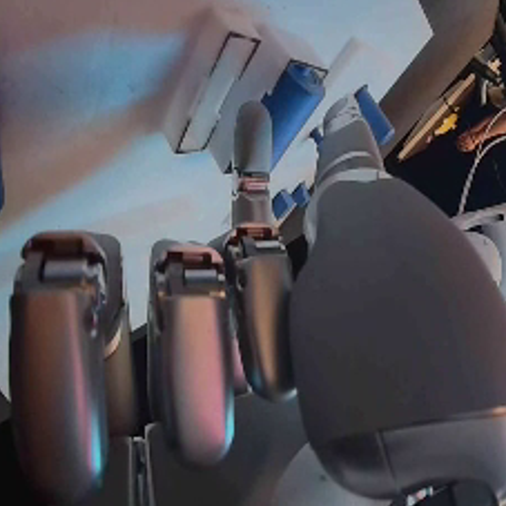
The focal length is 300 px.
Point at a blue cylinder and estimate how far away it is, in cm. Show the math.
Pixel: (299, 88)
Endpoints: (263, 96), (304, 124)
Span in pixels = √((304 − 263)² + (124 − 96)²) = 50 px
Real span ≈ 2.3 cm
Distance from the camera = focal length × real span ÷ span in pixels = 300 × 2.3 ÷ 50 = 13.8 cm
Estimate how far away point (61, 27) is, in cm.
6.5
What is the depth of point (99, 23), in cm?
7.4
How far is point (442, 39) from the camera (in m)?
0.339
